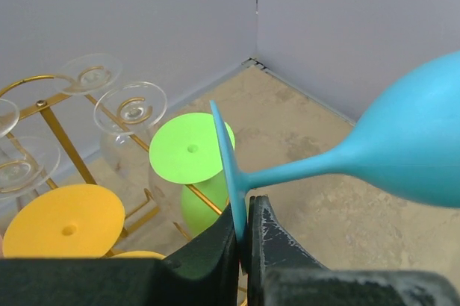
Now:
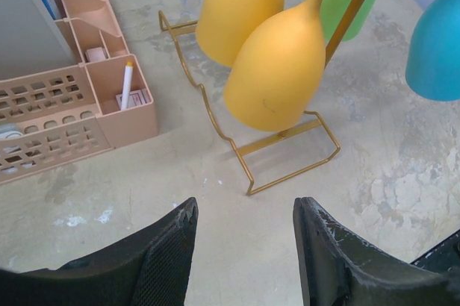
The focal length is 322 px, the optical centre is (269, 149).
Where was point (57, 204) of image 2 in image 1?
out of view
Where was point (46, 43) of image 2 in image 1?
out of view
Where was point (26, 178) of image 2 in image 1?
out of view
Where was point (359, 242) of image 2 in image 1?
on the gripper
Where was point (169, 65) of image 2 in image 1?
hidden
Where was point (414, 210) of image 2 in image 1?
out of view
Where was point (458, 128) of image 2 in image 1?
[401, 226]
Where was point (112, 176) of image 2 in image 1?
out of view
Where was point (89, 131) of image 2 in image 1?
out of view
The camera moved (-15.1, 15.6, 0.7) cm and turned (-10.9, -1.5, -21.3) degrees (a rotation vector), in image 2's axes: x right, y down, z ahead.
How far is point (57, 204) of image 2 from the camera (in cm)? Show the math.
Match in image 1: out of view, so can't triangulate
Depth ≈ 40.9 cm
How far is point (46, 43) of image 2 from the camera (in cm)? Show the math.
Match in image 1: out of view, so can't triangulate
Depth ≈ 36.1 cm
